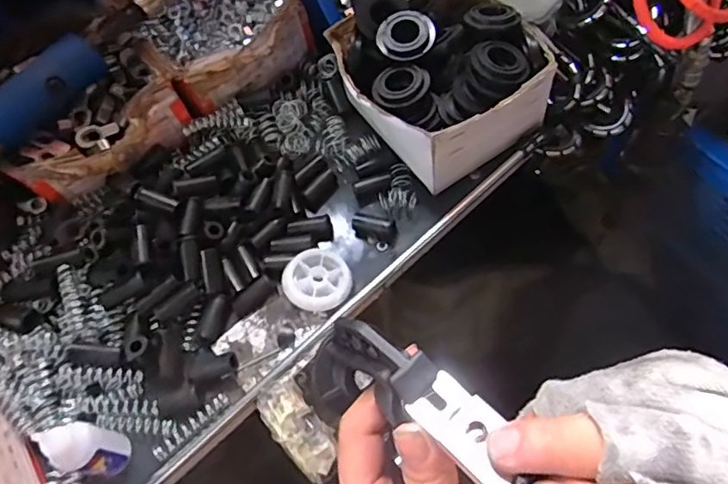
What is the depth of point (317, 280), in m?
0.396
